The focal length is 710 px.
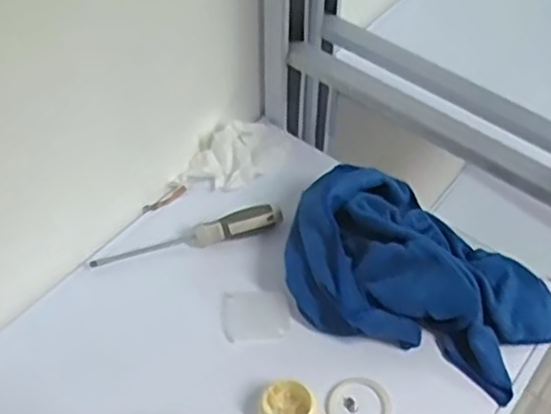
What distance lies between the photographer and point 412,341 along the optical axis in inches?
24.72

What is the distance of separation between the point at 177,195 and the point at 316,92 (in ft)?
0.74

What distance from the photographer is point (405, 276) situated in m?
0.62

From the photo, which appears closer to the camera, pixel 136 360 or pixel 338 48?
pixel 136 360

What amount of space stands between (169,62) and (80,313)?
0.859ft

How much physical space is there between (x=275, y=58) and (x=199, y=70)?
0.09 meters

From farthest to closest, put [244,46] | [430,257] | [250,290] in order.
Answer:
[244,46], [250,290], [430,257]

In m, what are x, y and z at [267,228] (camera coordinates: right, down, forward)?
(-0.008, 0.022, 0.720)

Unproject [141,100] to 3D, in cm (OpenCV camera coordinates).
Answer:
(-13.4, -10.7, 73.2)

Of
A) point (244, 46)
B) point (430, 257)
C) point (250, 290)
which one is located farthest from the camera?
point (244, 46)

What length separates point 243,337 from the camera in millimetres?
653

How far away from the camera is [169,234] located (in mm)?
716

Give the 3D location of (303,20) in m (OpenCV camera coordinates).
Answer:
(0.030, -0.201, 0.768)

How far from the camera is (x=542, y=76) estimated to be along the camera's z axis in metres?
0.79

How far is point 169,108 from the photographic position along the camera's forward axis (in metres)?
0.75

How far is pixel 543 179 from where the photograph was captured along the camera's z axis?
0.66m

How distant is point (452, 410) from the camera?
0.63 meters

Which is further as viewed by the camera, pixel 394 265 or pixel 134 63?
pixel 134 63

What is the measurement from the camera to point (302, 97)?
86.4 centimetres

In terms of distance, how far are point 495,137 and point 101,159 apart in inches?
15.75

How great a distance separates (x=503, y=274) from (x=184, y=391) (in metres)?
0.31

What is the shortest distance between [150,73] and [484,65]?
0.40 meters

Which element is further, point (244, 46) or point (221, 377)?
point (244, 46)
